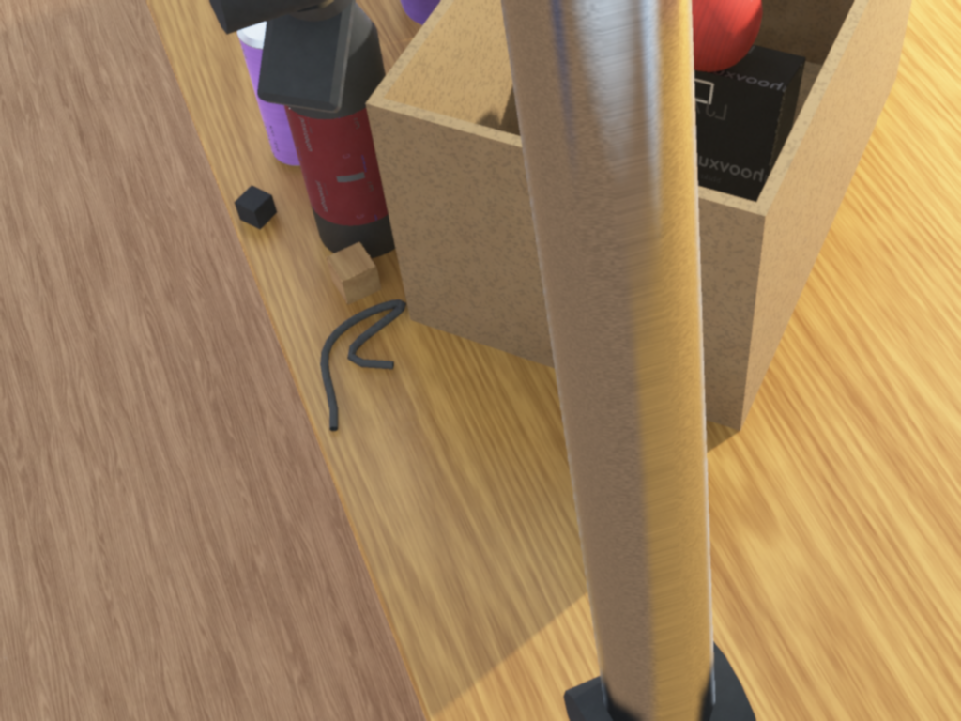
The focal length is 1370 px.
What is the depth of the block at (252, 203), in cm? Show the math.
True size ≈ 2.9 cm
Endpoints: (242, 193), (269, 220)
Apparent size = √((269 - 242)² + (220 - 193)²) = 38 px
Distance from the camera = focal length × true size / apparent size = 1370 × 2.9 / 38 = 104.6 cm
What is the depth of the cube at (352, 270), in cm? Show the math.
True size ≈ 3.8 cm
Endpoints: (343, 250), (364, 296)
Apparent size = √((364 - 343)² + (296 - 250)²) = 51 px
Distance from the camera = focal length × true size / apparent size = 1370 × 3.8 / 51 = 102.1 cm
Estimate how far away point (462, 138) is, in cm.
84.2
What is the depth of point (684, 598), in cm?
51.8
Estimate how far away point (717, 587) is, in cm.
88.2
